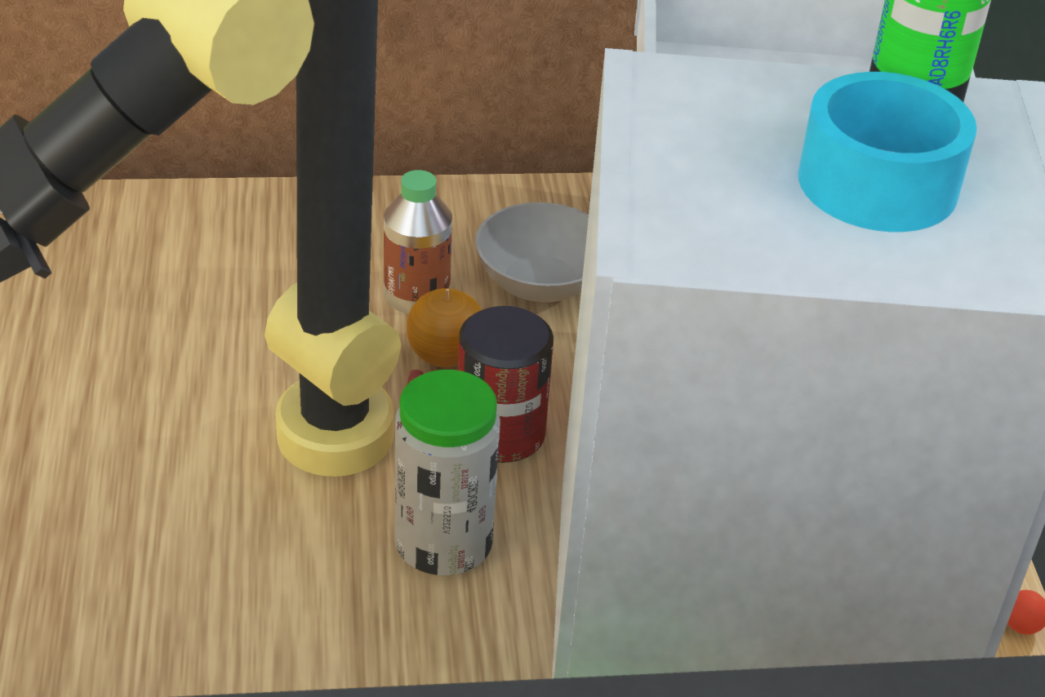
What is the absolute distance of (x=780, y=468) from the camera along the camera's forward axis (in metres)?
0.999

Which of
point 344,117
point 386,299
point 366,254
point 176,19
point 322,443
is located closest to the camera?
point 176,19

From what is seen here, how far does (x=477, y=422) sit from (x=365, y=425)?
18.3 cm

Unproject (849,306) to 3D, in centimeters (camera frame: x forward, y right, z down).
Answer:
(91.5, 17.8, -2.3)

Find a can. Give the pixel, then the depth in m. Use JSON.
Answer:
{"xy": [511, 372], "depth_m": 1.292}

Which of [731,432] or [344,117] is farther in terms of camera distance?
[344,117]

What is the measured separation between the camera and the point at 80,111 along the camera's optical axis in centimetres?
92.4

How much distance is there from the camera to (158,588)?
48.94 inches

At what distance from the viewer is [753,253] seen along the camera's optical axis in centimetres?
94.0

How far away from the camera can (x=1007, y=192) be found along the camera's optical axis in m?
0.998

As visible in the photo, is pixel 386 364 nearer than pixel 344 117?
No

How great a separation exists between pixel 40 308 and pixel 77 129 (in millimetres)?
584

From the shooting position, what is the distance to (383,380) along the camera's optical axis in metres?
1.310

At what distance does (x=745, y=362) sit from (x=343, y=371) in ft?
1.354

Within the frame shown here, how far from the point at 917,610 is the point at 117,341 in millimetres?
728

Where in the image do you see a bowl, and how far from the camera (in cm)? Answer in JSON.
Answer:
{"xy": [535, 250], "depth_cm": 156.3}

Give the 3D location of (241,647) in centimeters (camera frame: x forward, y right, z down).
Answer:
(120.6, -20.1, 21.4)

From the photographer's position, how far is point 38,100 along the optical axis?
5.330 feet

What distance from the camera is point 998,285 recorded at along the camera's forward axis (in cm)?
93.0
